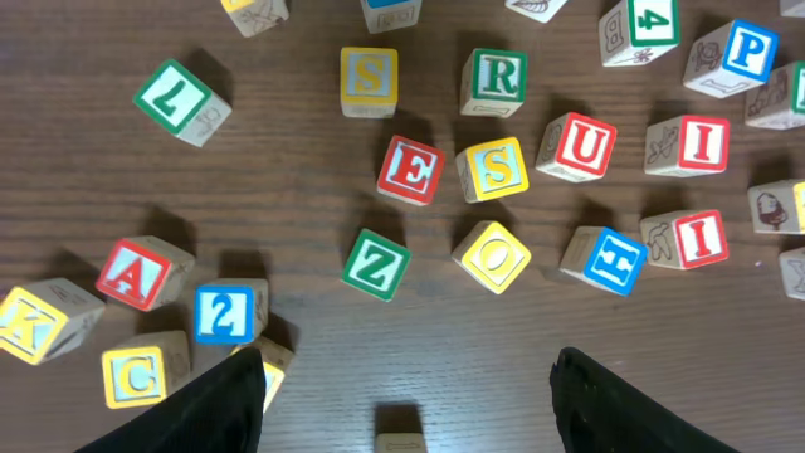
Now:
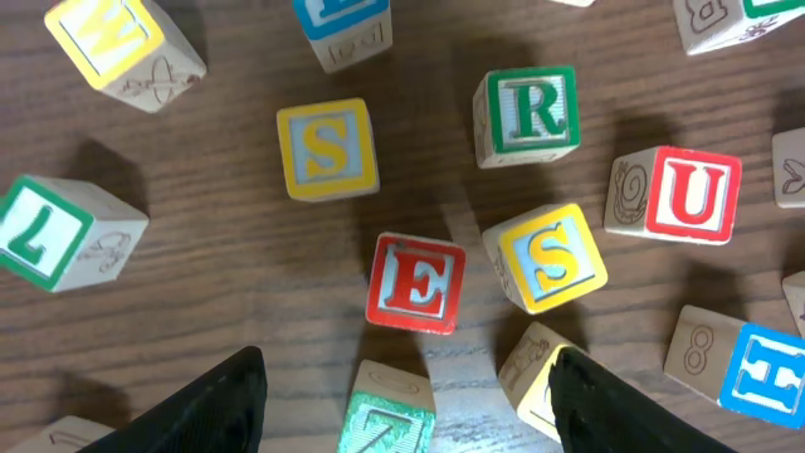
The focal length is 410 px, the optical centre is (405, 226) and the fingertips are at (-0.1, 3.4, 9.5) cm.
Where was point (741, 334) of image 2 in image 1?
[602, 233]
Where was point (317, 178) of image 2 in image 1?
[360, 92]
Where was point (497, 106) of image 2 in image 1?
[477, 70]
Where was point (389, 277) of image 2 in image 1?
[396, 162]
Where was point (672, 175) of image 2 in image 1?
[575, 130]
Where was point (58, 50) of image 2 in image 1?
out of view
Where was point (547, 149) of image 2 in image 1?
[504, 101]
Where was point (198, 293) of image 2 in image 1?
[257, 166]
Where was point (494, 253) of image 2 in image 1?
[462, 166]
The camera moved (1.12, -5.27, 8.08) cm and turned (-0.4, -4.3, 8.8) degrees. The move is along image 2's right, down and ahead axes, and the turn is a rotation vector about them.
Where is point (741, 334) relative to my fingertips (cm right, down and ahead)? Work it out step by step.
Same point in image 1: (602, 233)
Lens distortion: small
Without the rotation = (602, 233) rotated by (0.4, 4.3, -8.8) degrees = (640, 197)
Shift in y = 197 - 334 = -137 px
Pixels from centre = 197 - 226 = -29 px
Depth = (focal length * move down - pixels from centre * move ahead) / shift = (410 * (-5.27) - (-29) * 8.08) / (-137) = (-2160.7 - (-234.32)) / (-137) = -1926.38 / (-137) = 14.1 cm
Right of the camera = (x - centre x) * depth / focal length = (741 - 405) * 14.1 / 410 = 11.6 cm
Down from the camera = (y - centre y) * depth / focal length = (334 - 226) * 14.1 / 410 = 3.7 cm
Offset = (right, down, depth) - fingertips = (11.6, 3.7, 14.1) - (-0.1, 3.4, 9.5) = (11.7, 0.3, 4.6) cm
Is that point where the fingertips would close? no
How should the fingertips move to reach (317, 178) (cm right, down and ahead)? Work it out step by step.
Same point in image 1: (360, 92)
Lens distortion: small
Without the rotation = (360, 92) rotated by (0.4, 4.3, -8.8) degrees = (371, 96)
Shift in y = 96 - 178 = -82 px
Pixels from centre = 96 - 226 = -130 px
Depth = (focal length * move down - pixels from centre * move ahead) / shift = (410 * (-5.27) - (-130) * 8.08) / (-82) = (-2160.7 - (-1050.4)) / (-82) = -1110.3 / (-82) = 13.5 cm
Right of the camera = (x - centre x) * depth / focal length = (317 - 405) * 13.5 / 410 = -2.9 cm
Down from the camera = (y - centre y) * depth / focal length = (178 - 226) * 13.5 / 410 = -1.6 cm
Offset = (right, down, depth) - fingertips = (-2.9, -1.6, 13.5) - (-0.1, 3.4, 9.5) = (-2.8, -5.0, 4.0) cm
Is that point where the fingertips would close? no
